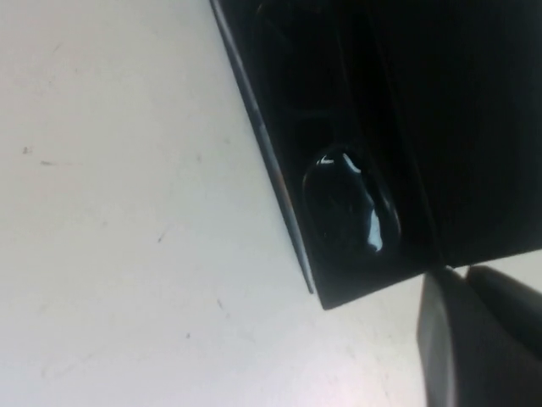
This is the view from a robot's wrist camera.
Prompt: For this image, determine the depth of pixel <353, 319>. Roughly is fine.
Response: 11 inches

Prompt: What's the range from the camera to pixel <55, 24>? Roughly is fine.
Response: 10 inches

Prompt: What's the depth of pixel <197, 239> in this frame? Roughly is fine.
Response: 10 inches

